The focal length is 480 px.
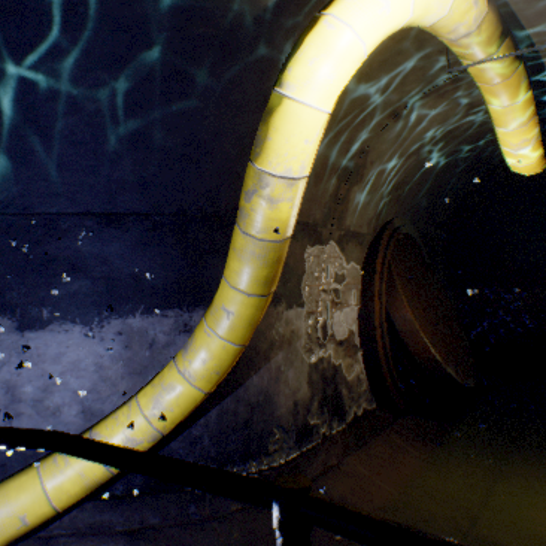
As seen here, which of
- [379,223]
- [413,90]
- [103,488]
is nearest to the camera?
[103,488]

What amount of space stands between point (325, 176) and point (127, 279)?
2.62 m

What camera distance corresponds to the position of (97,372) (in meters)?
4.33

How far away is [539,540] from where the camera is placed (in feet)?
17.7

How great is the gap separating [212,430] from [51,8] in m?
3.91

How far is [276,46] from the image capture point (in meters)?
3.91

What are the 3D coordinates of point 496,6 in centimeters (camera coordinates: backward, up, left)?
(-378, 210, -174)

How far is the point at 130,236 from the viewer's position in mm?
4338

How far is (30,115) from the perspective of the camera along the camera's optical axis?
12.3 feet

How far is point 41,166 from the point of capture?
3.99 meters

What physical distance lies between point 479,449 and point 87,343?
19.4 feet

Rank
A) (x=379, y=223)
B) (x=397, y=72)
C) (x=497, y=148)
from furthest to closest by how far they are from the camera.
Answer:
(x=497, y=148)
(x=379, y=223)
(x=397, y=72)

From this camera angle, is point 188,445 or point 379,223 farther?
point 379,223

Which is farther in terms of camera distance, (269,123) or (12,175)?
(12,175)

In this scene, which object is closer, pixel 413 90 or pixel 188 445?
pixel 188 445

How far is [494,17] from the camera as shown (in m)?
3.71

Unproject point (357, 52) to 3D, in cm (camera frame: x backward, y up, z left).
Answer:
(-291, 137, -52)

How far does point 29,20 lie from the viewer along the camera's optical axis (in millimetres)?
3217

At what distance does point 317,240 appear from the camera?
19.5 feet

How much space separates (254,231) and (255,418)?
239 cm

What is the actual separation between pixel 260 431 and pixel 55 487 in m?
2.05

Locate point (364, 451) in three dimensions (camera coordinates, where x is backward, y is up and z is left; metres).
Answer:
(-6.44, -2.17, -1.09)

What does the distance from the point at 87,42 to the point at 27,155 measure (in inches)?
46.0
